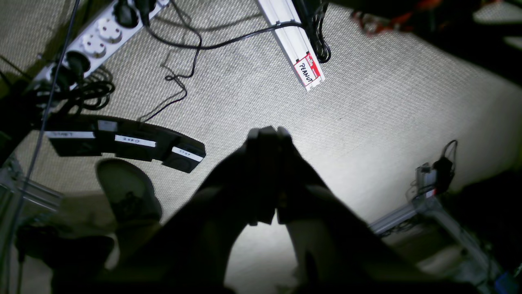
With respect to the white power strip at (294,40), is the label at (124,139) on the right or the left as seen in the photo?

left

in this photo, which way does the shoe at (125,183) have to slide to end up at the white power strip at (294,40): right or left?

right

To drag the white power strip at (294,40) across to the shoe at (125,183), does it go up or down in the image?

down

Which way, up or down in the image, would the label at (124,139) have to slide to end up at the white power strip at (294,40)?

up

